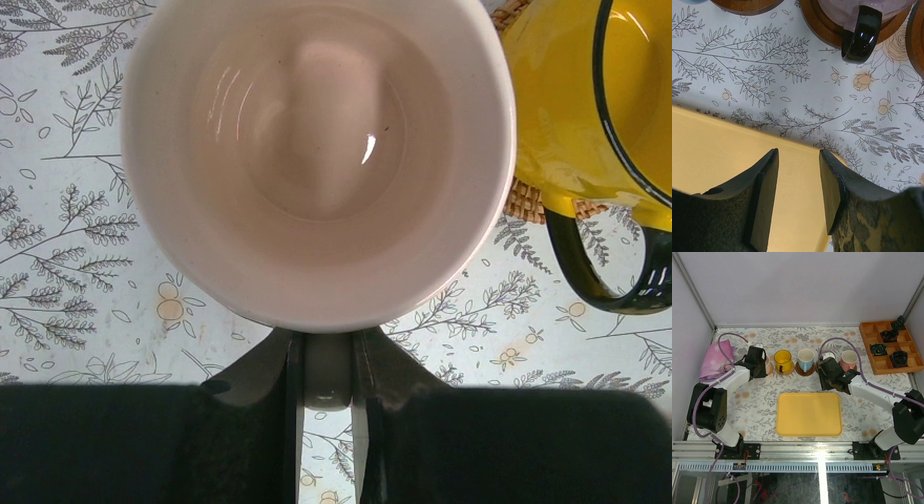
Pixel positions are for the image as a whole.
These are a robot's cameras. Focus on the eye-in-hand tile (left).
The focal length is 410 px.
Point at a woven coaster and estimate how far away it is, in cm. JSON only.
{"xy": [525, 201], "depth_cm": 19.0}
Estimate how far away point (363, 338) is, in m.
0.103
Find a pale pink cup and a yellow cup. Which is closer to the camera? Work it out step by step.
Pale pink cup: pixel (315, 157), depth ≈ 12.4 cm
Yellow cup: pixel (588, 94), depth ≈ 10.0 cm
Depths: 10.0 < 12.4
Answer: yellow cup
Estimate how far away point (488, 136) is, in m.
0.092
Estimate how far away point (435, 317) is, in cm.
20.7
